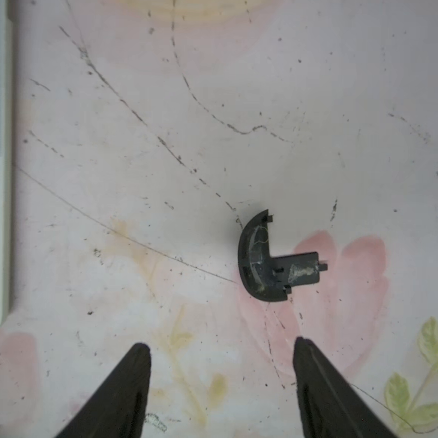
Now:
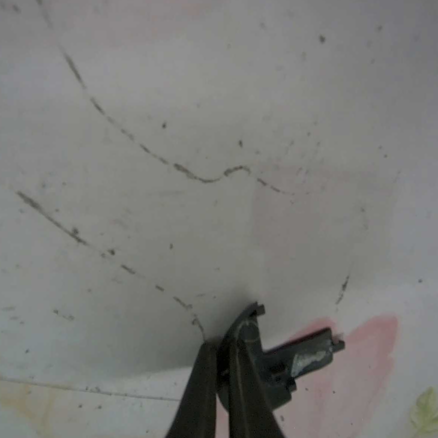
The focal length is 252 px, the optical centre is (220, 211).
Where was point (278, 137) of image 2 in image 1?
[280, 110]
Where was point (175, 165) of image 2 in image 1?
[228, 124]
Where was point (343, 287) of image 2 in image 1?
[334, 208]
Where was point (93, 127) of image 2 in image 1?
[191, 106]
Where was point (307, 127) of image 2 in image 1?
[296, 105]
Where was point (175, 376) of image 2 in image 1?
[225, 259]
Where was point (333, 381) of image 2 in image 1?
[338, 289]
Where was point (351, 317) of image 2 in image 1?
[344, 234]
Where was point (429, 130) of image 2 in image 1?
[375, 105]
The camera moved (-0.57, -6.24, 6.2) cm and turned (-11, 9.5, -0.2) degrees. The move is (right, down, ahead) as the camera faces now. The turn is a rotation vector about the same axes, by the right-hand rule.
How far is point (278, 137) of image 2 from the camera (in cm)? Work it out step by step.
Match in image 1: (280, 110)
Lens distortion: small, but non-square pixels can throw off triangulation
Depth: about 7.8 cm
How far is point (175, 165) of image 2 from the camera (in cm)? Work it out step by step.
Match in image 1: (228, 124)
Lens distortion: small, but non-square pixels can throw off triangulation
Depth: about 7.3 cm
